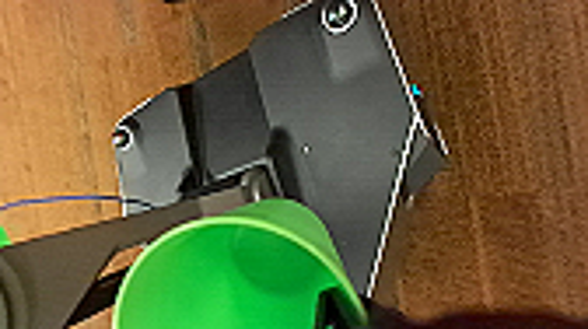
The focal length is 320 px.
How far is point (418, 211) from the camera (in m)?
0.738
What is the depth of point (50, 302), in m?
0.231
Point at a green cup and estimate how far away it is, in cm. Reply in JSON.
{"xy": [236, 271], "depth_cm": 18.7}
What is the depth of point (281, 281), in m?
0.188
